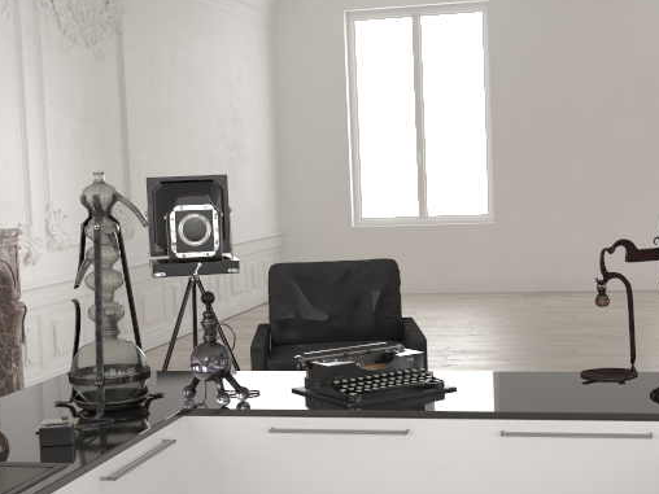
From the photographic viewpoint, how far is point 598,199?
43.7ft

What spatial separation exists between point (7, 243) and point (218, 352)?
13.8 ft

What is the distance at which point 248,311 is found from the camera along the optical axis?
41.7ft

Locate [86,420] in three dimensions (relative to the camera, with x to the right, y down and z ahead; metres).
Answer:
(-0.64, 0.46, 3.03)

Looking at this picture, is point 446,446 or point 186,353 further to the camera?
point 186,353

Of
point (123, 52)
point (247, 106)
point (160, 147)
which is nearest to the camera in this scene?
point (123, 52)

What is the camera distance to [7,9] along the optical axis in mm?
7978

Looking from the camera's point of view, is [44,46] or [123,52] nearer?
[44,46]

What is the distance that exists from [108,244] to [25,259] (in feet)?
17.1

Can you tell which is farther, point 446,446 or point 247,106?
point 247,106

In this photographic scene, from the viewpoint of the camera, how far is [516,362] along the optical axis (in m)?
8.75

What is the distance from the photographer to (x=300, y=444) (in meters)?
3.06

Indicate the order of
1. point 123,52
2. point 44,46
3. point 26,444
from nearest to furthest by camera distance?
point 26,444 → point 44,46 → point 123,52

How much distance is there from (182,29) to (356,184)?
371 cm

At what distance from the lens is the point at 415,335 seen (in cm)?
637

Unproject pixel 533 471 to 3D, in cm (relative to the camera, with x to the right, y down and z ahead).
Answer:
(52, 57, 291)

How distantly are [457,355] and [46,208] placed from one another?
339 centimetres

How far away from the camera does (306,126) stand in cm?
1411

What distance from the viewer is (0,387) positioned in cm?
712

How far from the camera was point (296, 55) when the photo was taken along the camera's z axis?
1407cm

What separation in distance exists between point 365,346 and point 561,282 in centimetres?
1041

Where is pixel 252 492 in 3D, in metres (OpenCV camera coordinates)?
(-0.21, 0.66, 3.10)

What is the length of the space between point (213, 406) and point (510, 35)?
10952 mm
